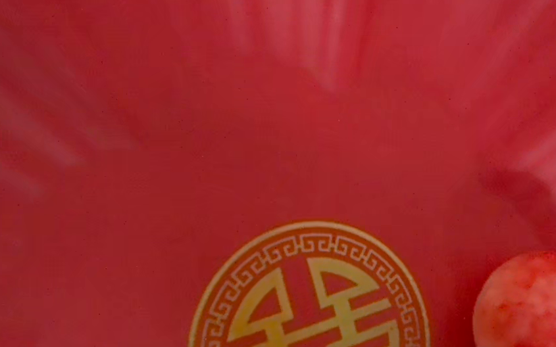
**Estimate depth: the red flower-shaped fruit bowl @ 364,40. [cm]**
I'd say 11.2 centimeters.

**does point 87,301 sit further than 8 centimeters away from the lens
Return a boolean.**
True

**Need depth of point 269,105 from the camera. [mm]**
I'd estimate 115 millimeters.

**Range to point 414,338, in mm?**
108 millimeters from the camera.

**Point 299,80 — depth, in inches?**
It's about 4.5 inches away.

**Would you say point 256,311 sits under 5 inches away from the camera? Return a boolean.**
True

